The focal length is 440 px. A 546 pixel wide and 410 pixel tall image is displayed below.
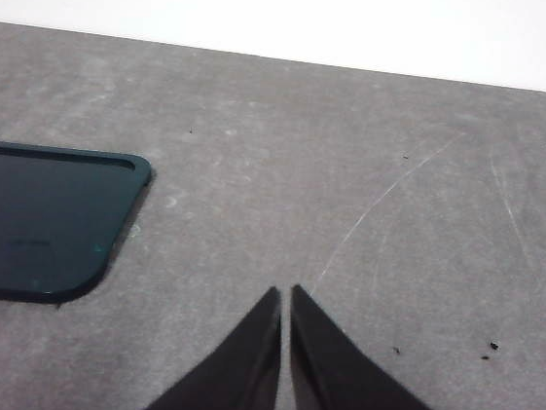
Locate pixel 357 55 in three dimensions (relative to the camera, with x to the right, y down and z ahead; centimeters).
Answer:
(12.7, -22.5, 65.1)

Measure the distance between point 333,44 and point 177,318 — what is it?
514 mm

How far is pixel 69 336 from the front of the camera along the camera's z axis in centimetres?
23.9

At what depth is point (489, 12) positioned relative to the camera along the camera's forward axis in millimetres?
608

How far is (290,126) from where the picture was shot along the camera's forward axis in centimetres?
48.2

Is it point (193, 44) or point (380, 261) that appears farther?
point (193, 44)

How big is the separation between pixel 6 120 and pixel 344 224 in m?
0.330

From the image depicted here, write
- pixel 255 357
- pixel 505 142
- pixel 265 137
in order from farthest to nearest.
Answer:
pixel 505 142
pixel 265 137
pixel 255 357

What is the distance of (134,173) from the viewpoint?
1.186 ft

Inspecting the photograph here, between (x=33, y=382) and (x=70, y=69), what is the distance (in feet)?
1.406

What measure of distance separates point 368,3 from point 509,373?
1.716 feet

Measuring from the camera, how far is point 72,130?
0.420 meters

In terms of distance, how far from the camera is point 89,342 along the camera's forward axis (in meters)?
0.238

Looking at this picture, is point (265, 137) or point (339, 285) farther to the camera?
point (265, 137)

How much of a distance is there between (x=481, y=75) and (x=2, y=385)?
691 mm

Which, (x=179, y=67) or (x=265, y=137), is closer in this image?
(x=265, y=137)

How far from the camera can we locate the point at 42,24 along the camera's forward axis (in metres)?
0.649

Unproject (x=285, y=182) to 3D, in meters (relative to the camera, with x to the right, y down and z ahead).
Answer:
(0.011, -0.020, 0.387)

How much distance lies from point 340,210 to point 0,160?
27.9 cm

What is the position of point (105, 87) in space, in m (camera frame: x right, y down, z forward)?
(-0.193, -0.136, 0.510)

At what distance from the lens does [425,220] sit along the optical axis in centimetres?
36.3

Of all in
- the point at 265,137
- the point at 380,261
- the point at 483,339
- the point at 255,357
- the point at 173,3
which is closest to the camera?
the point at 255,357

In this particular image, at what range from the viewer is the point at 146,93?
50.7 centimetres
